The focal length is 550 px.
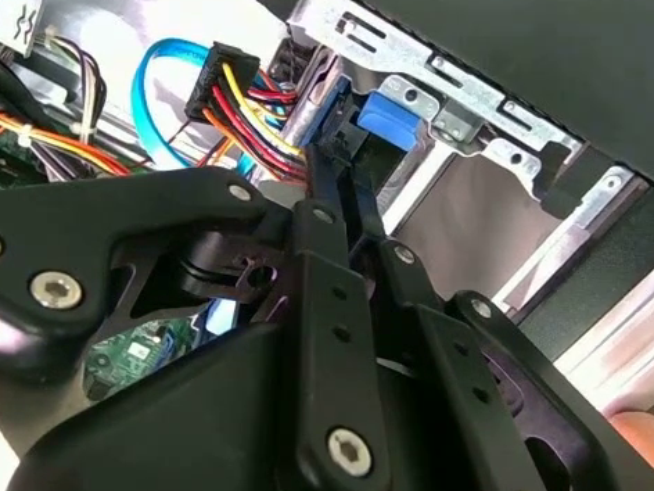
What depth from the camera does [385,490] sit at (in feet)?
0.212

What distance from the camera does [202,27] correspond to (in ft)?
0.945

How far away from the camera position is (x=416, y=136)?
15.5 centimetres

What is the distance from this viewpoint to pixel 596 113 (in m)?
0.137

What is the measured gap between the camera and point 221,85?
157 millimetres

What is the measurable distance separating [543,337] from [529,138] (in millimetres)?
63

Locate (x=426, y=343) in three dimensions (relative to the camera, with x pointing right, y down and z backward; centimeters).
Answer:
(1.7, 1.7, -9.7)

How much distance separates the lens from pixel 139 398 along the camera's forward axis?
6.7 cm

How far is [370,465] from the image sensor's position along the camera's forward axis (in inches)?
2.60

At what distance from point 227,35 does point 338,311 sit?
9.57 inches

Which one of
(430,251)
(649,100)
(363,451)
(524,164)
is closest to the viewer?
(363,451)

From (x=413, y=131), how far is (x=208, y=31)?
0.599ft

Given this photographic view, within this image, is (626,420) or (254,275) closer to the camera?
(254,275)

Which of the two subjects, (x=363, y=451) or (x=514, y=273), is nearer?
(x=363, y=451)

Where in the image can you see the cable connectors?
(243, 99)

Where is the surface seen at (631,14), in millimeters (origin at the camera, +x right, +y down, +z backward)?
(69, -52, -125)

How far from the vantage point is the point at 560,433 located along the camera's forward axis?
10.0 centimetres

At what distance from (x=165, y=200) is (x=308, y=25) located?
0.204ft
